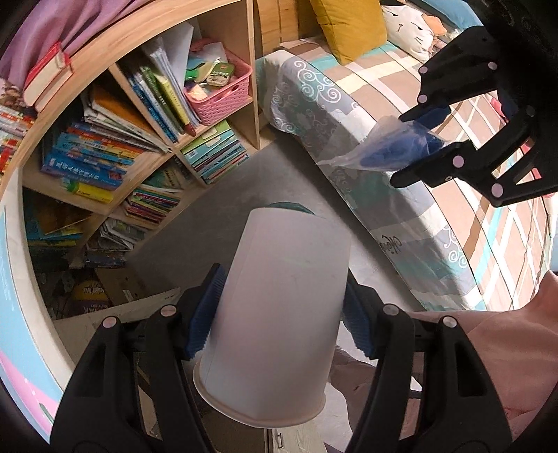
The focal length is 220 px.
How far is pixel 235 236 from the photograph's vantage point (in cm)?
89.6

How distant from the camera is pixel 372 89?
1.758 ft

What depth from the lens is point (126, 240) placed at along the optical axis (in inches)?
28.42

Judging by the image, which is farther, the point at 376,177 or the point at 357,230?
the point at 357,230

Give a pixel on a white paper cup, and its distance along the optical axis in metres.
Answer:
(279, 313), 0.072 metres

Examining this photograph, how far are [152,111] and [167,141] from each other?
0.361 ft

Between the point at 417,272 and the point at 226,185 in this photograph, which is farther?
the point at 226,185

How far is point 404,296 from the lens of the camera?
873 millimetres

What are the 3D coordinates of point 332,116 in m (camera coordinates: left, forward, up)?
(-0.146, 0.537, 0.281)

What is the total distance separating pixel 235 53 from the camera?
1.488 feet

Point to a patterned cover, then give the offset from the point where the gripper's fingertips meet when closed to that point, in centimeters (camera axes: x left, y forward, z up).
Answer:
[400,194], offset (-32.5, 38.2, 9.7)

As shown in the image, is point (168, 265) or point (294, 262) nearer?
point (294, 262)

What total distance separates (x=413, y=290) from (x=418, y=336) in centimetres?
89.1

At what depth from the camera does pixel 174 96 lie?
0.39m

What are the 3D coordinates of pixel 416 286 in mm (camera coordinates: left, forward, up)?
(-551, 712, -280)

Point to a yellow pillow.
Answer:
[348,27]

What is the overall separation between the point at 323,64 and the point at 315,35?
242mm

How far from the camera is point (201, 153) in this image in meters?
0.71

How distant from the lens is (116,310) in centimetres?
38.1

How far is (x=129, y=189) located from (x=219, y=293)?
604 millimetres
